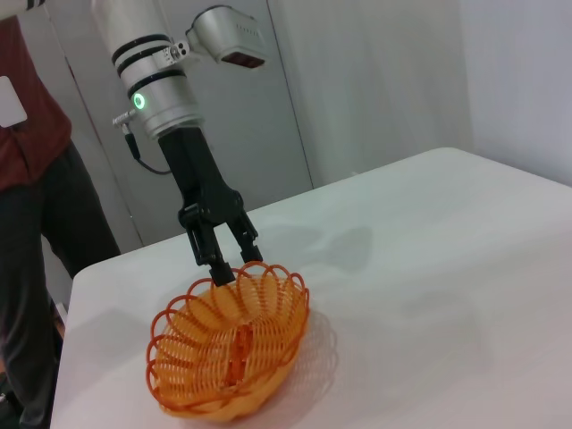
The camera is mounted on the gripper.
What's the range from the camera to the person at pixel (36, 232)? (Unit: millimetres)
1164

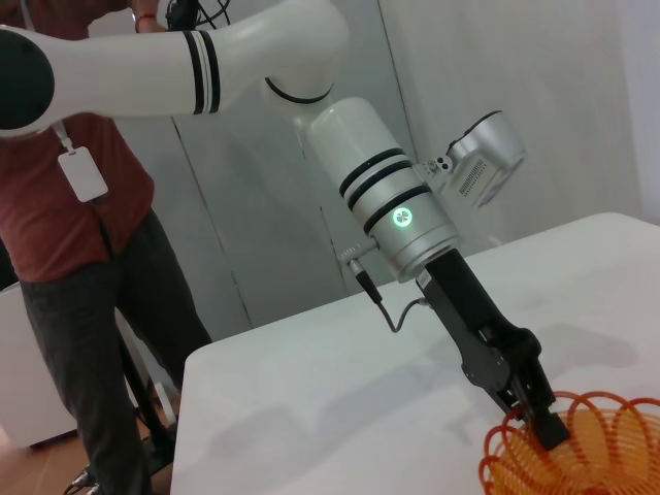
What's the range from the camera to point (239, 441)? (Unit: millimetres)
588

